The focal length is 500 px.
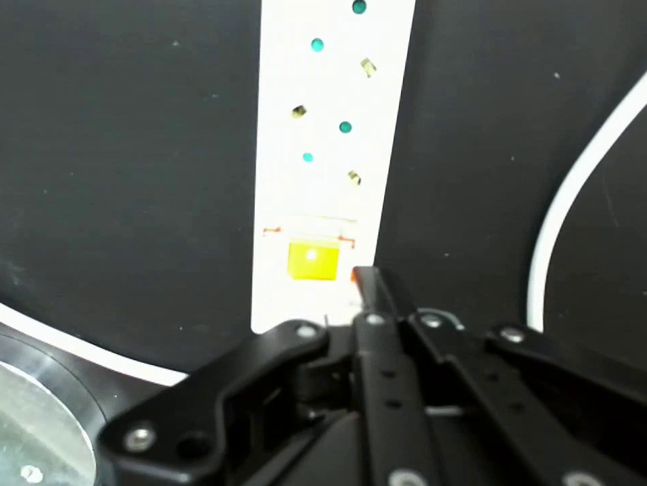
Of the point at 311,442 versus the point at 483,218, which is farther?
the point at 483,218

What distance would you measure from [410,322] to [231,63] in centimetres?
13.8

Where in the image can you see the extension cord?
[325,195]

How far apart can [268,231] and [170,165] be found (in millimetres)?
68

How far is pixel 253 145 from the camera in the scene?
8.79 inches

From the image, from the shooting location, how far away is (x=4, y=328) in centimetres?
29.2

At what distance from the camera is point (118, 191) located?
241 millimetres

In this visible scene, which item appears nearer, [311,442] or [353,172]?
[311,442]

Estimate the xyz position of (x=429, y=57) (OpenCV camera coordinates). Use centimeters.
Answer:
(4.1, -7.3, 19.8)

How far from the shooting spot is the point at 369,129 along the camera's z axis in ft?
0.623

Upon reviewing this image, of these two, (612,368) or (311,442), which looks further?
(612,368)

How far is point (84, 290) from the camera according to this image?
271 millimetres

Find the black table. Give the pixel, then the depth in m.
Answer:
(122,169), 0.236 m

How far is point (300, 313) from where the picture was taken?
0.214 meters

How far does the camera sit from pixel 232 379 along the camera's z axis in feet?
0.329

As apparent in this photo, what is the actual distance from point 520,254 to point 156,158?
174mm

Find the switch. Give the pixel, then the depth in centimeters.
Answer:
(314,261), 20.4 centimeters

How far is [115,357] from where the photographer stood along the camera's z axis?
0.284 m

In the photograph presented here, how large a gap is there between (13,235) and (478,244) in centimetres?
24.2

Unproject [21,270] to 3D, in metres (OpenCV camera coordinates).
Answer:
(-0.172, 0.016, 0.270)
